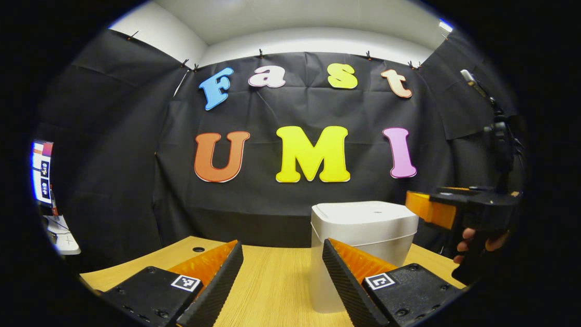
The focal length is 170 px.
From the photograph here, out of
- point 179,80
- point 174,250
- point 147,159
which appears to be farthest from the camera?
point 179,80

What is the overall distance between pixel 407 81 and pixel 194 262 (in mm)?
1358

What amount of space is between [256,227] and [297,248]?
0.20m

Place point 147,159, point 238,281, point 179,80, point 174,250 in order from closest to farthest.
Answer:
point 238,281 → point 174,250 → point 147,159 → point 179,80

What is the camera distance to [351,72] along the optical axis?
0.82 meters

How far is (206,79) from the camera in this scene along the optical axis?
0.82 meters

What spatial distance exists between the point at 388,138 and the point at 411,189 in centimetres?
31.5

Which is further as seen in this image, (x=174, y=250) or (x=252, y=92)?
(x=252, y=92)

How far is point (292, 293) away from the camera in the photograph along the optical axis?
0.29 m

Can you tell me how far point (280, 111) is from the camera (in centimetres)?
77.1

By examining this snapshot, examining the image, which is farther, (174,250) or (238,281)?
(174,250)

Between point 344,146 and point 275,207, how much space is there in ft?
1.42

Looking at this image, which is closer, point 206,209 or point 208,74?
point 206,209

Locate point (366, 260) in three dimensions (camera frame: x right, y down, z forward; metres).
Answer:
(0.058, 0.081, 0.094)

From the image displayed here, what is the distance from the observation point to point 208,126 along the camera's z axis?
75.4cm

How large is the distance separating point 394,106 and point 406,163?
14.59 inches

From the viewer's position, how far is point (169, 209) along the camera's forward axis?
627 millimetres

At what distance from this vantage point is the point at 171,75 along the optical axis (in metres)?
0.68

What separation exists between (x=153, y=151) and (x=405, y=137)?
1290mm

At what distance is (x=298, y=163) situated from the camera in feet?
2.34

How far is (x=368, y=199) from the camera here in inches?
26.39

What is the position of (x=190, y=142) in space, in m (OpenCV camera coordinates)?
(-0.501, -0.125, 0.722)

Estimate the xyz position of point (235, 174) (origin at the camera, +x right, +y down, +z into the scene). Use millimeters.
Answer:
(-244, 54, 705)
